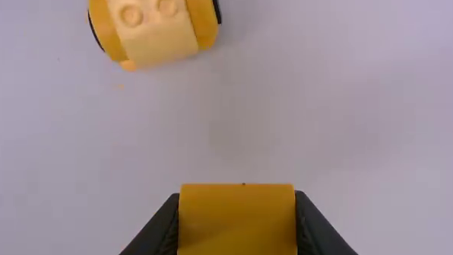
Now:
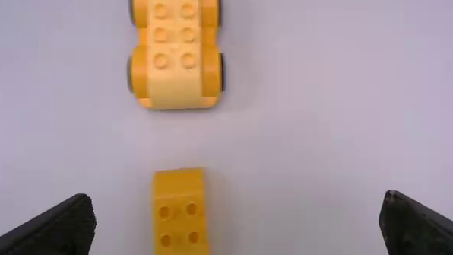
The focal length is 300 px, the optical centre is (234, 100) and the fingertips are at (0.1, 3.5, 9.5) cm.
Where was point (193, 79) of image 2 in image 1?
[181, 29]
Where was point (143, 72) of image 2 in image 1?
[111, 34]
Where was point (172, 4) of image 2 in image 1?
out of view
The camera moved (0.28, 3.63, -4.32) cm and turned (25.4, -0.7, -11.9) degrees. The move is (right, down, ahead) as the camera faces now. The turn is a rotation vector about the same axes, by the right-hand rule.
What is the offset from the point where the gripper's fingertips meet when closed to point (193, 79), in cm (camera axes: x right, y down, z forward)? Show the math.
In image 1: (181, 29)
Lens distortion: small
Without the rotation = (181, 29) rotated by (-25.4, 0.7, 11.9) degrees = (187, 154)
Disparity in y = 154 − 79 = 75 px
Pixels from centre = 154 − 100 = 54 px
Depth = (focal length × move down − pixels from centre × move ahead) / disparity = (300 × 3.63 − 54 × (-4.32)) / 75 = (1089 − (-233.28)) / 75 = 1322.28 / 75 = 17.6 cm
Right of the camera = (x − centre x) × depth / focal length = (193 − 234) × 17.6 / 300 = -2.4 cm
Down from the camera = (y − centre y) × depth / focal length = (79 − 100) × 17.6 / 300 = -1.2 cm
Offset = (right, down, depth) − fingertips = (-2.4, -1.2, 17.6) − (0.1, 3.5, 9.5) = (-2.5, -4.7, 8.1) cm
Between the fingers? no
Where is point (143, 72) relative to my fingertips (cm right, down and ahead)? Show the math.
In image 1: (111, 34)
Lens distortion: small
Without the rotation = (111, 34) rotated by (-25.4, 0.7, 11.9) degrees = (119, 145)
Disparity in y = 145 − 72 = 73 px
Pixels from centre = 145 − 100 = 45 px
Depth = (focal length × move down − pixels from centre × move ahead) / disparity = (300 × 3.63 − 45 × (-4.32)) / 73 = (1089 − (-194.4)) / 73 = 1283.4 / 73 = 17.6 cm
Right of the camera = (x − centre x) × depth / focal length = (143 − 234) × 17.6 / 300 = -5.3 cm
Down from the camera = (y − centre y) × depth / focal length = (72 − 100) × 17.6 / 300 = -1.6 cm
Offset = (right, down, depth) − fingertips = (-5.3, -1.6, 17.6) − (0.1, 3.5, 9.5) = (-5.4, -5.1, 8.1) cm
Between the fingers? no
